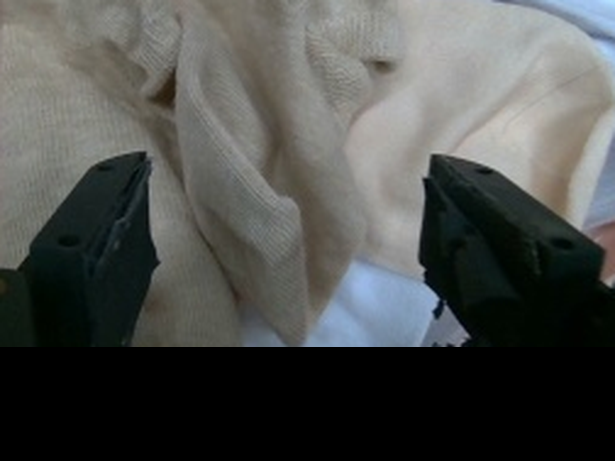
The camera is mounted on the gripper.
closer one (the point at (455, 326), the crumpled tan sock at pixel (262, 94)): crumpled tan sock at pixel (262, 94)
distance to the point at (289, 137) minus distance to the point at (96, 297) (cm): 6
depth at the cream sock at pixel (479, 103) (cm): 15
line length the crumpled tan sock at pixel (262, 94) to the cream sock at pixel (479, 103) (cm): 6
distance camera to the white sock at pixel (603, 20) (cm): 15
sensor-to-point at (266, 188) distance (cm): 10
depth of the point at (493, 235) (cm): 8
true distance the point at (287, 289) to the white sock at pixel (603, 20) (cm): 11
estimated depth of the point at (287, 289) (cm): 12
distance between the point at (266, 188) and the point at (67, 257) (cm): 5
